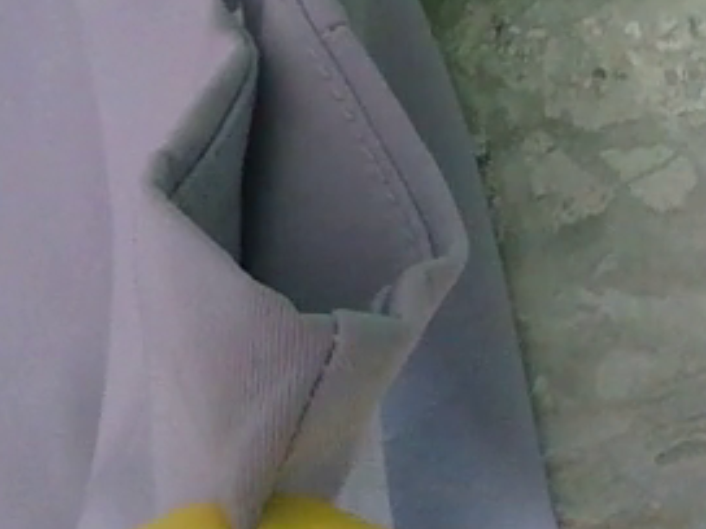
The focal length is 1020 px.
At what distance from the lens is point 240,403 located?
0.303ft

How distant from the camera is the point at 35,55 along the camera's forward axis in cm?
26.4

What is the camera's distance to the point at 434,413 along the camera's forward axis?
198 millimetres

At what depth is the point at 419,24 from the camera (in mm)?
211

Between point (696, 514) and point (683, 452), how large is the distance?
0.44 inches

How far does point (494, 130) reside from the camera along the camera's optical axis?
0.688 feet

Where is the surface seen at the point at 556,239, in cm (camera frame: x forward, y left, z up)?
(20.5, -3.9, 0.5)

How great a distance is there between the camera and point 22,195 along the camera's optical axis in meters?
0.269

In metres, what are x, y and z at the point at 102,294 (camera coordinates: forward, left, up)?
(0.255, 0.064, -0.008)

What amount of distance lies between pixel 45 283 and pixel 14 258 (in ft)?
0.047

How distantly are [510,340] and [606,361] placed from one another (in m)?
0.018

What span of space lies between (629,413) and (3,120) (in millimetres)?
177

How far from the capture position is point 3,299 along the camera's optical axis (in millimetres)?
274

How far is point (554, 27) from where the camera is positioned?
0.663ft

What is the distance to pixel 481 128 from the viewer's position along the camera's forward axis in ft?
0.691

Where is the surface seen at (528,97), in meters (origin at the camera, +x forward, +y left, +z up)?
(0.206, -0.035, 0.034)

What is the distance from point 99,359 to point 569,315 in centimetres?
11.8

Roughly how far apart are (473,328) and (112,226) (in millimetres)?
97
